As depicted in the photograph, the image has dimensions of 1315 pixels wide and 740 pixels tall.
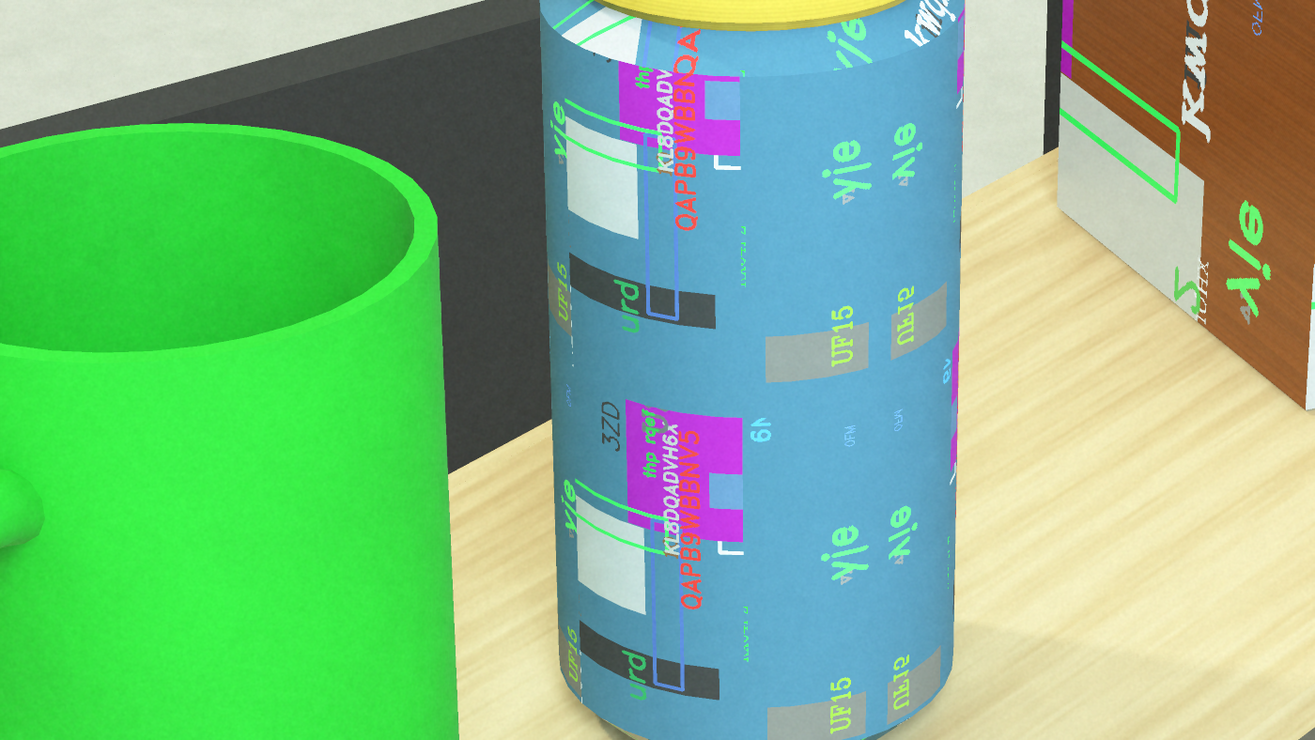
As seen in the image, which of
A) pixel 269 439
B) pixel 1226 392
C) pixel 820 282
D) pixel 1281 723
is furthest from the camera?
pixel 1226 392

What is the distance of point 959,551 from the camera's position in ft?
2.275

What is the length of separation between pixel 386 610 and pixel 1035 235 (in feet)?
0.956

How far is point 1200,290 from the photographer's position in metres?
0.767

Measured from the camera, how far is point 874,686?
625 millimetres

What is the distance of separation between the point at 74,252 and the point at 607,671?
0.108 meters

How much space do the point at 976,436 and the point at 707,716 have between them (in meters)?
0.126

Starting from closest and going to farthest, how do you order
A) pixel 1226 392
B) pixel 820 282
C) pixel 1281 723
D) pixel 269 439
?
pixel 269 439
pixel 820 282
pixel 1281 723
pixel 1226 392

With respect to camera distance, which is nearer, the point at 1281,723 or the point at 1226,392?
the point at 1281,723

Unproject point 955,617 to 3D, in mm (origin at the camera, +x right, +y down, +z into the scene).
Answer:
(48, 40, 673)

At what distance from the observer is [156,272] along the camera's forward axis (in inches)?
23.08

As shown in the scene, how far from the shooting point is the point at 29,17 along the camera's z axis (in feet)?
14.846

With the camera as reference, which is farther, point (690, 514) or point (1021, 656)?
point (1021, 656)

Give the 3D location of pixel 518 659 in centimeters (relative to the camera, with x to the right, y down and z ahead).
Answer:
(-2.2, 4.6, 66.3)

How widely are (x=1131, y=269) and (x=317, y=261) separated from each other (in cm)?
25.4

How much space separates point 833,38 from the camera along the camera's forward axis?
580mm

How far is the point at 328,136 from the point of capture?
1083 millimetres

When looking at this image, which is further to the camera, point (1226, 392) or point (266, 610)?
point (1226, 392)

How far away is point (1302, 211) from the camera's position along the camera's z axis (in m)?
0.725

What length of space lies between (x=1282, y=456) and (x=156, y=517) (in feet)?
0.869

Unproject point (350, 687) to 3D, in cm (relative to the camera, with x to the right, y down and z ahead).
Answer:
(-4.0, 4.2, 54.3)

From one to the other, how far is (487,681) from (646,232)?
3.88 inches

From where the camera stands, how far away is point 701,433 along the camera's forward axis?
602mm
